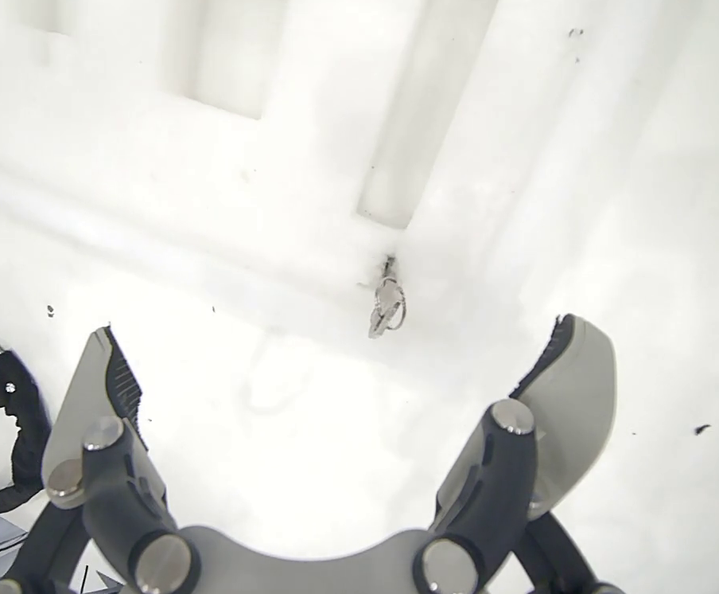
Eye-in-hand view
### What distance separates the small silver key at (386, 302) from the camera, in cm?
roughly 16.7 centimetres

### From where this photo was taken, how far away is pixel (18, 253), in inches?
roughly 9.3 inches

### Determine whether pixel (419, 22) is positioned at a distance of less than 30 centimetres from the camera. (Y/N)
Y

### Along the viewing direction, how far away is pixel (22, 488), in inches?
roughly 11.3 inches

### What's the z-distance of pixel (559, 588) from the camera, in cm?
roughly 7.5 centimetres

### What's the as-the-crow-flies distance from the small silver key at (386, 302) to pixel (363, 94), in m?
roughly 0.084 metres

